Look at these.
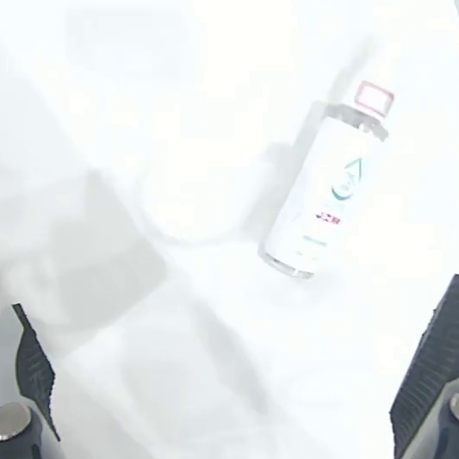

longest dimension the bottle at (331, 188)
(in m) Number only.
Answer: 0.113
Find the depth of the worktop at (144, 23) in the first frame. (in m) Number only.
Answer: 0.231
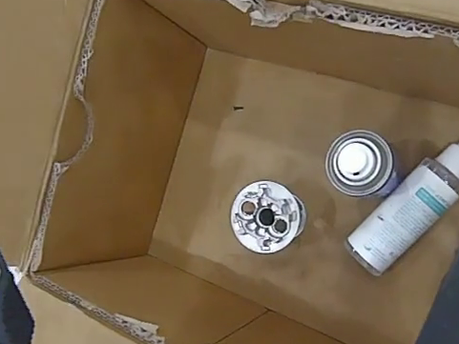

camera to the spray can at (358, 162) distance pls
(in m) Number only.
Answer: 0.330
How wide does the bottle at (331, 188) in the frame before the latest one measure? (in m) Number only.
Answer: 0.039
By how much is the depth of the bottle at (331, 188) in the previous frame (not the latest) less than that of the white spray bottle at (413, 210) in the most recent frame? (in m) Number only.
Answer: 0.114
